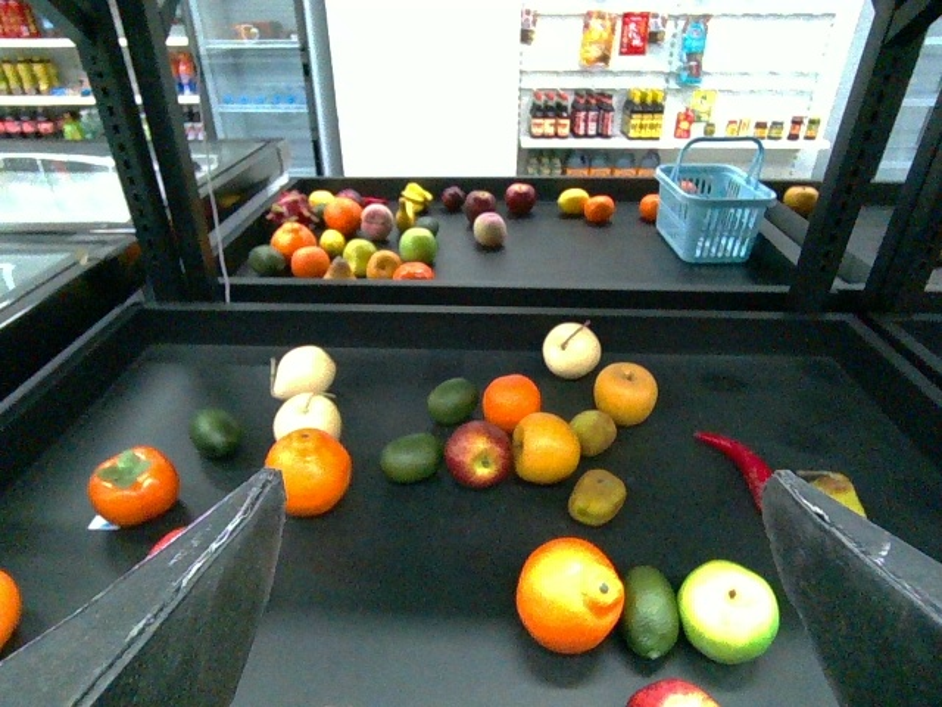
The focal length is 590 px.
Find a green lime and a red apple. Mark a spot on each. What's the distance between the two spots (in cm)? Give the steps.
Green lime: pixel (409, 458), depth ~ 70.6 cm
Red apple: pixel (479, 452), depth ~ 69.6 cm
Difference across the image ~ 8.3 cm
Depth difference = 70.6 - 69.6 = 1.0 cm
Total distance = sqrt(difference across the image**2 + depth difference**2) = sqrt(8.3**2 + 1.0**2) = 8.4 cm
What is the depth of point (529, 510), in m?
0.678
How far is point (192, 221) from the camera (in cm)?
95.2
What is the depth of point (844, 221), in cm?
91.7
